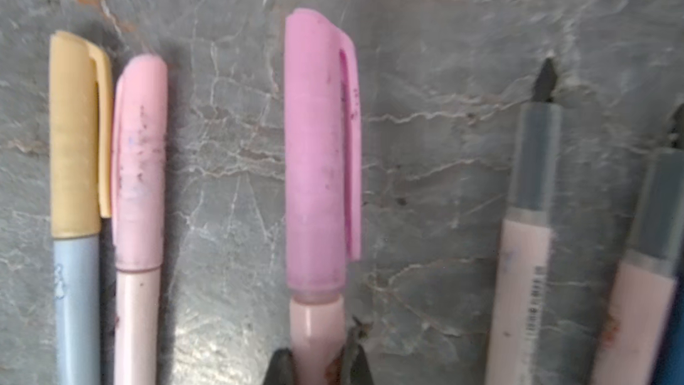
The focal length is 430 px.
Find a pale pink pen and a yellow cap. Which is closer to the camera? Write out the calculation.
Pale pink pen: pixel (322, 125), depth ≈ 9.3 cm
Yellow cap: pixel (80, 65), depth ≈ 12.7 cm
Compare the depths: 9.3 < 12.7
Closer: pale pink pen
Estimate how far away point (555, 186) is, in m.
0.121
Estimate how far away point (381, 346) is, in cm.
12.3
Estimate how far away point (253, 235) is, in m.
0.128
